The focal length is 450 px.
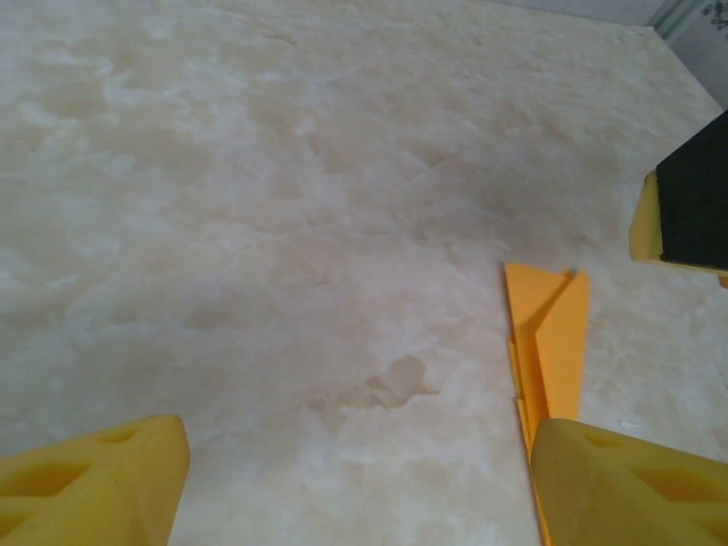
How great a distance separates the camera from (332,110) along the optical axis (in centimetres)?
36.0

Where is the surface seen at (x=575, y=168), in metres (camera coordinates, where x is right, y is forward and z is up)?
(0.207, 0.422, 0.102)

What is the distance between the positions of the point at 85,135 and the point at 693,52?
0.82 metres

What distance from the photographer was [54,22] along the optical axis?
0.32 metres

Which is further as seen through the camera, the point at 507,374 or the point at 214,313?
the point at 507,374

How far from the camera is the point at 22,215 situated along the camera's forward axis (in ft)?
0.80

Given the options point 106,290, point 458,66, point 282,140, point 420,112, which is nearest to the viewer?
point 106,290

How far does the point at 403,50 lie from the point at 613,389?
35.1 centimetres

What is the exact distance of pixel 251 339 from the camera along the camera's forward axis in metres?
0.25

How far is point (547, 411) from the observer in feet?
0.91

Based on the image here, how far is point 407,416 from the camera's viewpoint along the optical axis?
0.827 ft

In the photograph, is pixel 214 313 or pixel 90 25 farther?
pixel 90 25

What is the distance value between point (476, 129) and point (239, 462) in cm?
33.8

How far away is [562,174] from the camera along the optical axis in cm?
41.1

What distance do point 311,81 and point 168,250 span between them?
0.652ft

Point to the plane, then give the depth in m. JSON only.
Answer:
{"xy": [548, 342], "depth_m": 0.289}

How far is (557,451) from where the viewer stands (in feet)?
0.28

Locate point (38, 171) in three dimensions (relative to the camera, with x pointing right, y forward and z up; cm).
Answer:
(-18.6, 25.9, 6.2)
